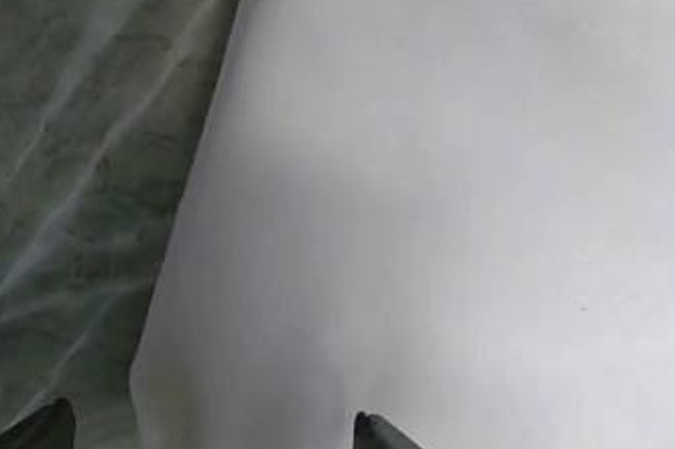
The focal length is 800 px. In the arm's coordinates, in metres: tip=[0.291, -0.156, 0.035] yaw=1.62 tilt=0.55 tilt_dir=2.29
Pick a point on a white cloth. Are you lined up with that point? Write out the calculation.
White cloth: pixel (541, 200)
Where the gripper would land: (199, 408)
Error right in the image ~ 0.079 m
Error up in the image ~ 0.030 m
Image right, in the arm's axes = (cos(yaw), sin(yaw)) = (cos(1.62), sin(1.62)) = (-0.049, 0.999)
Image up, in the arm's axes = (-sin(yaw), cos(yaw)) = (-0.999, -0.049)
Move = error right * image right + error up * image up = 0.079 * (-0.049, 0.999) + 0.030 * (-0.999, -0.049) = (-0.034, 0.077) m
Target = tip + move = (0.291, -0.156) + (-0.034, 0.077) = (0.257, -0.079) m
Length of the move = sqrt((-0.034)**2 + 0.077**2) = 0.084 m
Lined up (within 0.02 m)? 0.084 >= 0.02, so no
